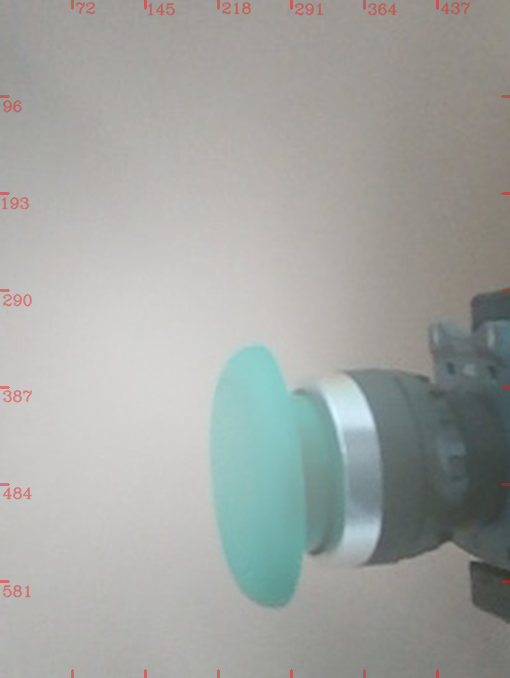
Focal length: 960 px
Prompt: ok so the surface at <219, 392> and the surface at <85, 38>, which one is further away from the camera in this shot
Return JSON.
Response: {"estimate": "surface at <85, 38>"}

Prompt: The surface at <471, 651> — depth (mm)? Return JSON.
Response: {"estimate_mm": 338}

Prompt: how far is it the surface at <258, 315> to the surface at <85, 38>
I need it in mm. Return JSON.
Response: {"estimate_mm": 109}

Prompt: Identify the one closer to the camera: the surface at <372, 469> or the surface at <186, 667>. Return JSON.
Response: {"estimate": "surface at <372, 469>"}

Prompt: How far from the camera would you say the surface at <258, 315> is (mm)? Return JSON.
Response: {"estimate_mm": 328}

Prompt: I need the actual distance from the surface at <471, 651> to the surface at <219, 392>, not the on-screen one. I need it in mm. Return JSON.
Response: {"estimate_mm": 223}

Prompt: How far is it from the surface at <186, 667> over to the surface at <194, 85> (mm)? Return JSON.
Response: {"estimate_mm": 194}

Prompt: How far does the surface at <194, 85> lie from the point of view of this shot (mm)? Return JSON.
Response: {"estimate_mm": 333}

